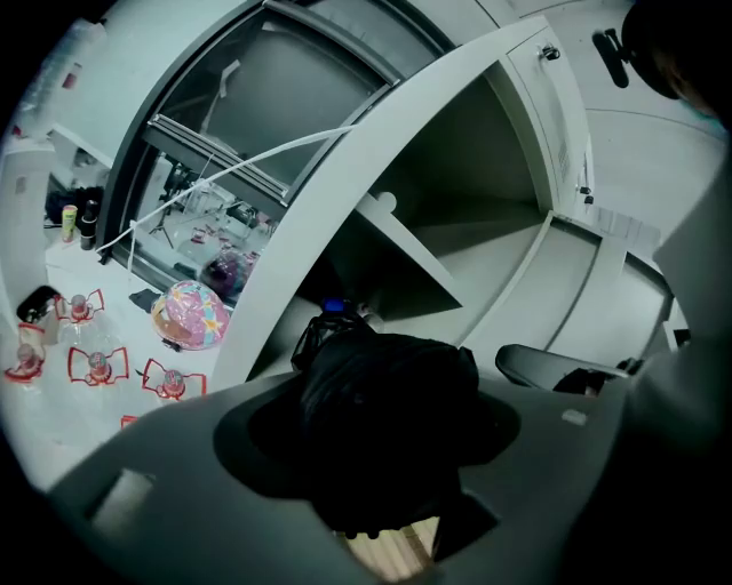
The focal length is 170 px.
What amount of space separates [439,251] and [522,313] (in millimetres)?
219

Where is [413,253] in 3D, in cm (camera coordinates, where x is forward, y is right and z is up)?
(19.3, 5.3, 4.2)

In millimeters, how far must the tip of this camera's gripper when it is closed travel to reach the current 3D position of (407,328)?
243

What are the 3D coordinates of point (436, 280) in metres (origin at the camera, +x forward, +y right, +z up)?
(0.225, 0.093, 0.013)

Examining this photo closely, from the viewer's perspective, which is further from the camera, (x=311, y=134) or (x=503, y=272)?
(x=311, y=134)

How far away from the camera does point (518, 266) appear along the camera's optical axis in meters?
0.210

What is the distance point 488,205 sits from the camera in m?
0.312

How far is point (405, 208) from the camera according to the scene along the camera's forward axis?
0.496 meters

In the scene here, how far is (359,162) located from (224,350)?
0.154 meters

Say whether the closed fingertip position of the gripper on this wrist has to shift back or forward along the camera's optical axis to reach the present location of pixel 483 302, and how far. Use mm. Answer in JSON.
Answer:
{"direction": "forward", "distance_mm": 138}

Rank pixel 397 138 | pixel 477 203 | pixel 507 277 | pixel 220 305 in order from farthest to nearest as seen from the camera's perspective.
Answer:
pixel 220 305
pixel 477 203
pixel 507 277
pixel 397 138

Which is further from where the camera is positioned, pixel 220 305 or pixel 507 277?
pixel 220 305

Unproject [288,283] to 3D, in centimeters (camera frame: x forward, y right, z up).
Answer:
(9.9, -4.8, 0.4)

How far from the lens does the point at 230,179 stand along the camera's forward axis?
48.2cm

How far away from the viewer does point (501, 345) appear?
0.198 m

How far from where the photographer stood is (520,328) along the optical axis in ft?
0.611

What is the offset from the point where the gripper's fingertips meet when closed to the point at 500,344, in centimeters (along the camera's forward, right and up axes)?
(8.9, 17.6, -2.3)

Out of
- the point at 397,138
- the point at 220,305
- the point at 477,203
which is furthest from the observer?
the point at 220,305

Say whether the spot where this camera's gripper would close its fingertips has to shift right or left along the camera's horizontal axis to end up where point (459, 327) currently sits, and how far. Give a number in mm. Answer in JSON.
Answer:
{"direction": "right", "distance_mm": 142}

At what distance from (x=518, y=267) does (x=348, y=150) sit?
0.879 feet

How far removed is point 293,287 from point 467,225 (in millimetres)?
384

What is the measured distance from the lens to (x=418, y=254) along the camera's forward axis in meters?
0.195

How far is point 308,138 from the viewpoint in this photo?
1.128ft

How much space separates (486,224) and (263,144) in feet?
3.351

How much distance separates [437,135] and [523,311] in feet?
1.129

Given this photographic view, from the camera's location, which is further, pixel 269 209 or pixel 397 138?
pixel 269 209

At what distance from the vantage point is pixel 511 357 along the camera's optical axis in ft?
0.349
